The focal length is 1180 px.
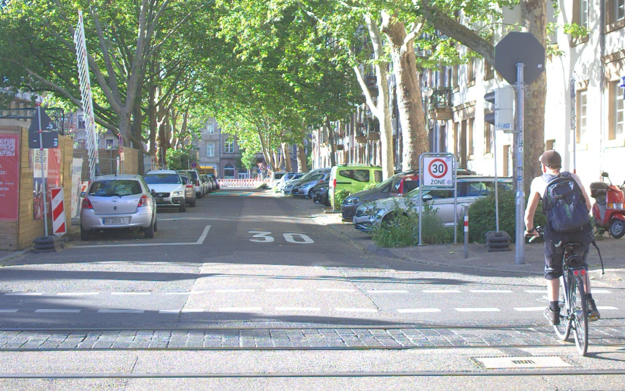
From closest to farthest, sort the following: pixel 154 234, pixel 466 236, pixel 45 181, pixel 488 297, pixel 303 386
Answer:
1. pixel 303 386
2. pixel 488 297
3. pixel 466 236
4. pixel 45 181
5. pixel 154 234

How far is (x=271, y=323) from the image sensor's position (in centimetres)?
1284

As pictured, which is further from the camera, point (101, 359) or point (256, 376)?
point (101, 359)

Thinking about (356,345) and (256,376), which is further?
(356,345)

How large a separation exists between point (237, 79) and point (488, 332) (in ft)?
200

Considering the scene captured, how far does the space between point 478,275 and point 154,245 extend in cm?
827

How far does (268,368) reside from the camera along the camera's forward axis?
963 cm

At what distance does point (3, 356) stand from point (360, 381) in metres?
3.37

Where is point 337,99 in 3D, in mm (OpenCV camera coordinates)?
(1419, -5346, 66608)

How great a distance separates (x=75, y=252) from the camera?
2320 cm

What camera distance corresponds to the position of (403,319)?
13299 millimetres

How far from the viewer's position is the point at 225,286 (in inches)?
652

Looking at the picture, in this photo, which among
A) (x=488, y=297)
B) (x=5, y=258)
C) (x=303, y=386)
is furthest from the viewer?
(x=5, y=258)

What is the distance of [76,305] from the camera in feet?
46.7

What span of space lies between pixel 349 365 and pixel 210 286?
7041mm

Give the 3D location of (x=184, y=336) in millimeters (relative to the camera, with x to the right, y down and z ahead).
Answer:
(-1268, 1382, 11731)

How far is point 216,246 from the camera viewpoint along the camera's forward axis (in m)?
24.3

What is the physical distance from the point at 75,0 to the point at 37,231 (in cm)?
4453

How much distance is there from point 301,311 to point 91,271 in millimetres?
6440

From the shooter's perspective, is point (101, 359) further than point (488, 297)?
No

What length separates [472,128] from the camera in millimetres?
54137

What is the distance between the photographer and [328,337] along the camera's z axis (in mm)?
11819

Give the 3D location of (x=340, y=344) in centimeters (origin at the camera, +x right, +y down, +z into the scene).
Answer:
(26, 141, 1123)
